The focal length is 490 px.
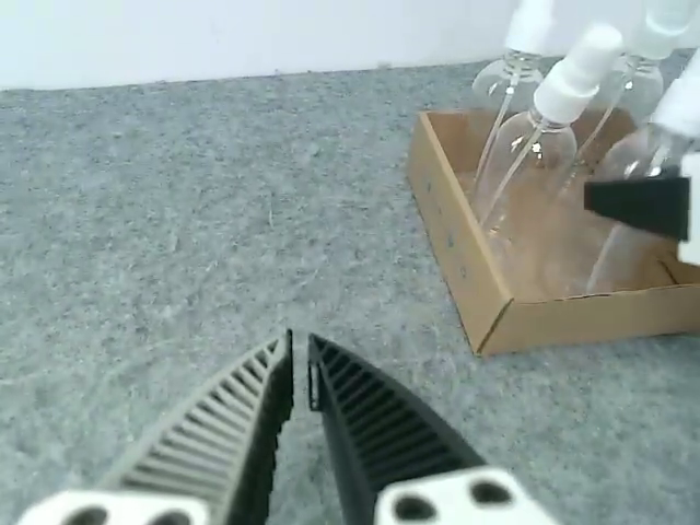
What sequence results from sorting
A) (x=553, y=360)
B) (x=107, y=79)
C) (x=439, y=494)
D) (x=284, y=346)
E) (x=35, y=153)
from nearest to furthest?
(x=439, y=494) < (x=284, y=346) < (x=553, y=360) < (x=35, y=153) < (x=107, y=79)

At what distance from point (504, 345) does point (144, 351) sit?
0.18 meters

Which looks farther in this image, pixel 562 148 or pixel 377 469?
pixel 562 148

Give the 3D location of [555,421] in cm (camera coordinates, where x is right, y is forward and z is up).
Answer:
(10.1, 24.3, -7.5)

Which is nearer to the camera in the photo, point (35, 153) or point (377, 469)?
point (377, 469)

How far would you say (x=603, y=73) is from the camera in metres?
0.23

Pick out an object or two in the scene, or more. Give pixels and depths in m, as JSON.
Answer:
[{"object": "box", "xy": [481, 317], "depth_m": 0.252}]

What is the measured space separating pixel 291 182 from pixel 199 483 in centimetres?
27.9

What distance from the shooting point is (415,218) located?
325 millimetres

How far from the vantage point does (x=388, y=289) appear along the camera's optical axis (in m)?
0.29

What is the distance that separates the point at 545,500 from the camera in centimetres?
22.0

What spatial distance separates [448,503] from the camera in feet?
0.24

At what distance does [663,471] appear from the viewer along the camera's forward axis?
0.761ft

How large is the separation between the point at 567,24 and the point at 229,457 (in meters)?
0.58

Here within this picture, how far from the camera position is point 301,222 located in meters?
0.31

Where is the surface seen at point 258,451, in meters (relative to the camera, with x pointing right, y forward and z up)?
(-0.017, 0.091, -0.033)

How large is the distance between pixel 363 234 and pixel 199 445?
233 millimetres

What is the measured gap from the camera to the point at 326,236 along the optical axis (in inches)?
12.12
